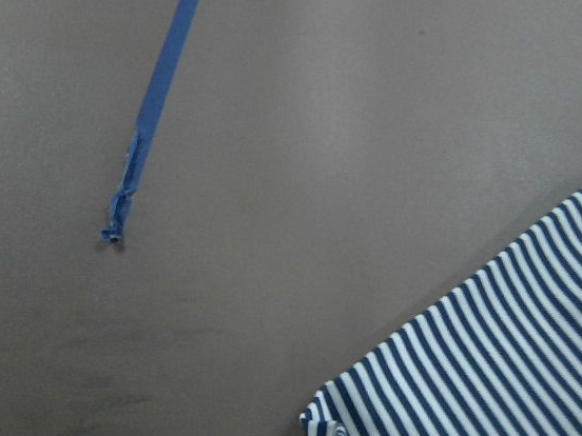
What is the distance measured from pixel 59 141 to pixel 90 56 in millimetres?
49

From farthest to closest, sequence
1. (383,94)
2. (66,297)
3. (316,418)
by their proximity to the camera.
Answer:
(383,94) > (66,297) > (316,418)

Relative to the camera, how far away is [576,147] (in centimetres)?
22.8

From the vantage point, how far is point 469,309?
19.0cm

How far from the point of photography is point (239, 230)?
0.206 meters

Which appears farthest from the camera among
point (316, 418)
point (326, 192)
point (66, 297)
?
point (326, 192)

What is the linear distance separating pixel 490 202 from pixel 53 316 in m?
0.186

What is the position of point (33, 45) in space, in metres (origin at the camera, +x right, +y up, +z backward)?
(-0.125, 0.084, -0.242)

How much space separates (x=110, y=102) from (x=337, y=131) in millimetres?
106

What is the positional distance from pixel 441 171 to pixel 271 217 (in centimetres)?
8.0

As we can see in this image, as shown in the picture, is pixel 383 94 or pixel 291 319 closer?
pixel 291 319

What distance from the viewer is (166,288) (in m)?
0.195

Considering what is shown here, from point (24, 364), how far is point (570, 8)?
0.314 m

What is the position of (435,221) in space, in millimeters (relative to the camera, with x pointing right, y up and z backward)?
(63, -2, -210)

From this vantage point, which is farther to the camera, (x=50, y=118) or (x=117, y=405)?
(x=50, y=118)

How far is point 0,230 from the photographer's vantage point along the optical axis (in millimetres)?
203

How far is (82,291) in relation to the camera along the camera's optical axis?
19.4 centimetres

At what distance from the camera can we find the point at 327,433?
6.59 inches

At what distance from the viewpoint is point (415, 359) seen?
0.183 meters

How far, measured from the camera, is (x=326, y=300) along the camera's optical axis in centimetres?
19.5

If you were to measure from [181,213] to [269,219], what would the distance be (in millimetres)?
37

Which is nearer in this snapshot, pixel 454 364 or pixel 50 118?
pixel 454 364

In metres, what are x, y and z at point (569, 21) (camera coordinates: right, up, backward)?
(0.151, 0.106, -0.260)
